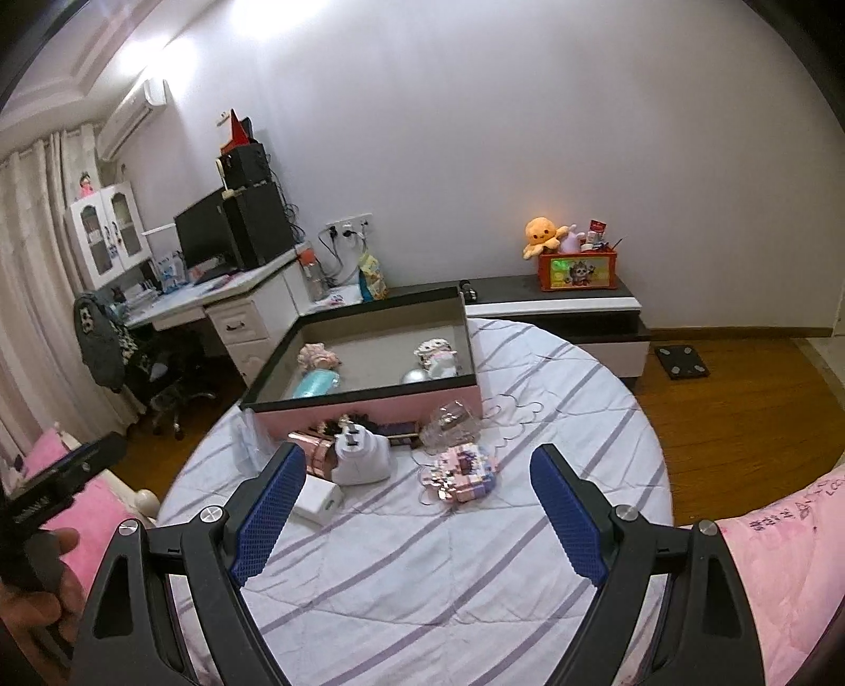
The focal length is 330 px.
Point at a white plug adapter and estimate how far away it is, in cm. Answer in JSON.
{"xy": [362, 454], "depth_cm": 27.7}
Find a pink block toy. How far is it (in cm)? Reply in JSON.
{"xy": [465, 473], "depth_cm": 25.9}
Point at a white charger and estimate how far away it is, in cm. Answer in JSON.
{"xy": [320, 499], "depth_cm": 26.6}
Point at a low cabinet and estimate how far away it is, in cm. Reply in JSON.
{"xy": [571, 306], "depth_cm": 110.2}
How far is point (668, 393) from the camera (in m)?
1.115
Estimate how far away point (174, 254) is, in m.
1.753
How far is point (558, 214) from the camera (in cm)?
123.1
